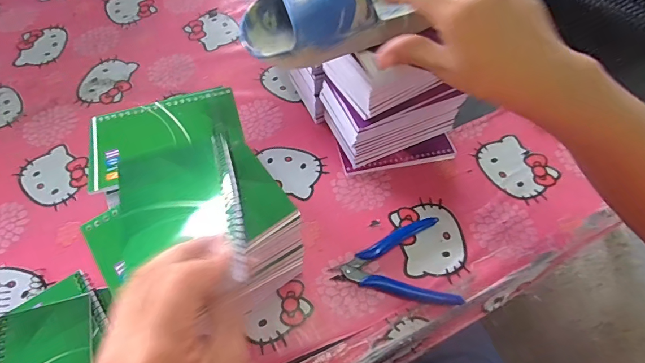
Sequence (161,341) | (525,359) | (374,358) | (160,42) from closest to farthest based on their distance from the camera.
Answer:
(161,341) → (374,358) → (160,42) → (525,359)

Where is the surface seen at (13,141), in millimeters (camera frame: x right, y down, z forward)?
(-393, -51, 474)

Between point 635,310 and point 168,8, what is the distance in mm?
1491

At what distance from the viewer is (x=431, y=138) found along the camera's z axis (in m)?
0.492

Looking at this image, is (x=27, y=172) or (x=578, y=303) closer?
(x=27, y=172)

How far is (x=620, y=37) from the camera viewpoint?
0.518m

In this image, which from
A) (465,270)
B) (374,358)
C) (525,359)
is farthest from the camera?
(525,359)

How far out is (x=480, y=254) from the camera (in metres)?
0.429

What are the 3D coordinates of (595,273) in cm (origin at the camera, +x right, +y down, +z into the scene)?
(83.0, 27.9, 133.4)

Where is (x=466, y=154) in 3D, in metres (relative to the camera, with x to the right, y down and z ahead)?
(0.167, -0.033, 0.490)

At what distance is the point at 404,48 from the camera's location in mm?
291

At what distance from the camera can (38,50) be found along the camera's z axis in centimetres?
54.9

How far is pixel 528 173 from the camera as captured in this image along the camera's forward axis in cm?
48.0

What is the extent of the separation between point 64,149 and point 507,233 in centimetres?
52.2

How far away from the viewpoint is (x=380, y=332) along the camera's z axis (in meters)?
0.386

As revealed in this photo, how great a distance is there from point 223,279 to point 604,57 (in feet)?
1.899

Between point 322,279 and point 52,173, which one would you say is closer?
point 322,279

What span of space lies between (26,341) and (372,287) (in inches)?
12.82

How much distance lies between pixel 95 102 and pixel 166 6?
0.209 metres

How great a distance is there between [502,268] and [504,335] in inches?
37.62

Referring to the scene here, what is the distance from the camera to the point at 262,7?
0.345m

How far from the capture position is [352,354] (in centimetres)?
37.7

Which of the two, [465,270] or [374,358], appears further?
[465,270]
